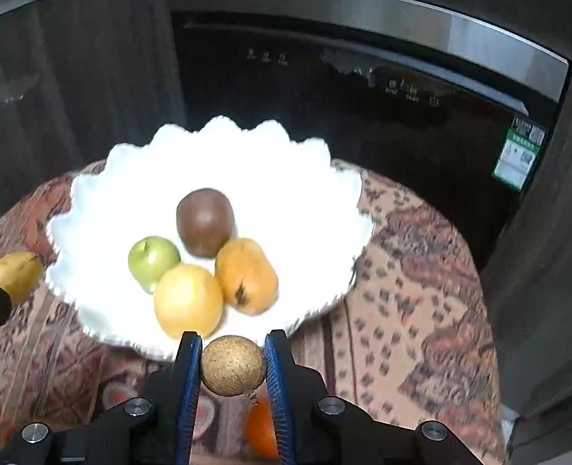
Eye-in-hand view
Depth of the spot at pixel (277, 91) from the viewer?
The estimated depth of the spot at pixel (277, 91) from the camera is 49.5 cm.
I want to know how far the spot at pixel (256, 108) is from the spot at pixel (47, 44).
The straight-line distance between the spot at pixel (256, 108) and the spot at pixel (47, 44) is 35.6 cm.
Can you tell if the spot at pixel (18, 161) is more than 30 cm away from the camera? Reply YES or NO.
YES
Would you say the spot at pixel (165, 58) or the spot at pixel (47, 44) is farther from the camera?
In terms of distance to the camera, between the spot at pixel (165, 58) and the spot at pixel (47, 44) the larger belongs to the spot at pixel (165, 58).
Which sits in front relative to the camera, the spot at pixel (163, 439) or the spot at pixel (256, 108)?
In the comparison between the spot at pixel (163, 439) and the spot at pixel (256, 108), the closer to the camera is the spot at pixel (163, 439).
